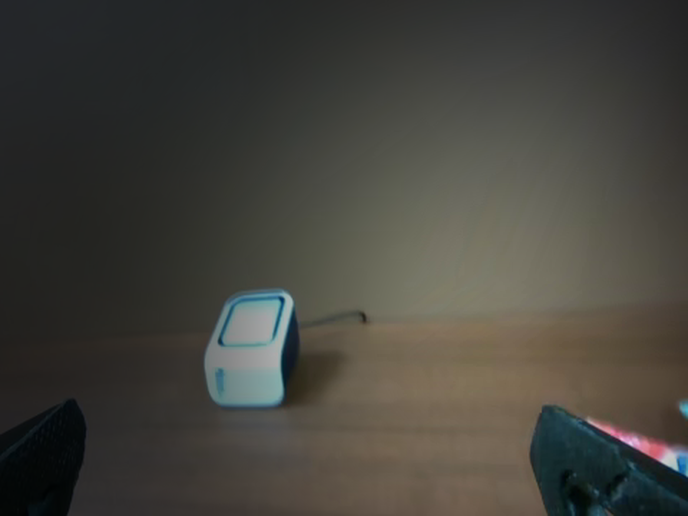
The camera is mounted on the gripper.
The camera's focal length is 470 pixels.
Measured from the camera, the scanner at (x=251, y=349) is 20.0 inches away.
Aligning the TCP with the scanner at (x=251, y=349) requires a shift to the left.
